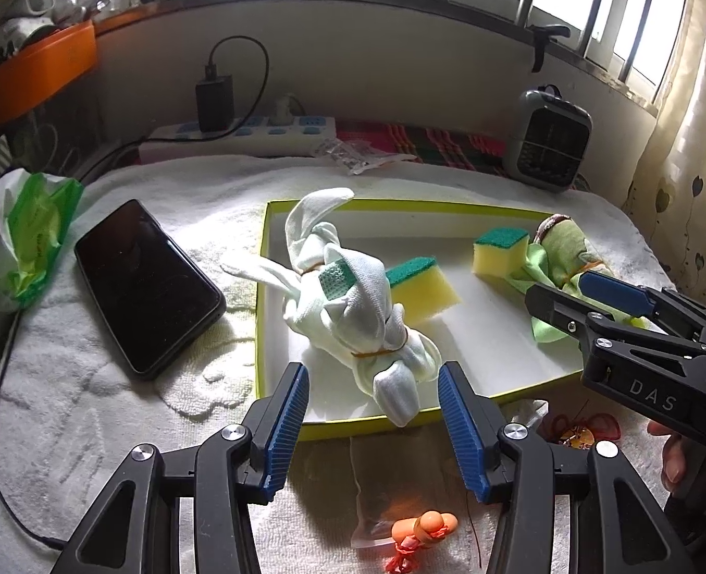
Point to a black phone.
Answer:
(145,286)

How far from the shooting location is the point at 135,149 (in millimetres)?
318

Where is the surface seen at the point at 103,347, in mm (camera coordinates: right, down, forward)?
(-167, 40, 163)

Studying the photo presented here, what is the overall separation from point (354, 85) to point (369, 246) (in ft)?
1.04

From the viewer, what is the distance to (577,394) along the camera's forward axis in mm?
173

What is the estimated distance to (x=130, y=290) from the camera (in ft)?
0.59

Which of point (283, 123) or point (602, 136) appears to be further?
point (602, 136)

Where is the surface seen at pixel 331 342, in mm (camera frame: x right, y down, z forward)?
(-10, 27, 153)

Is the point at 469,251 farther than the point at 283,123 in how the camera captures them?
No

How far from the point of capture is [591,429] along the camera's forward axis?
0.513 feet

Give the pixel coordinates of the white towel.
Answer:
[86, 428]

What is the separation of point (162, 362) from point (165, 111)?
43.0 centimetres

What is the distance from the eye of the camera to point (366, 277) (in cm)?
13.0

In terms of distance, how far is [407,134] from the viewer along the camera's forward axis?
17.14 inches

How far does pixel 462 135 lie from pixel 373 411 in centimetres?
47.4

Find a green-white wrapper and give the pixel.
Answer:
(28,239)

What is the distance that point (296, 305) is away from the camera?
163 mm

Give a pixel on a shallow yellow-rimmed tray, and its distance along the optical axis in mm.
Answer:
(260,297), 162 mm

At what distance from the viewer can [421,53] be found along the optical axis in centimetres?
37.3

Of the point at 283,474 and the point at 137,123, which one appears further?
the point at 137,123

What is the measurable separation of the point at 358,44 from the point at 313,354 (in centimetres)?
42.3
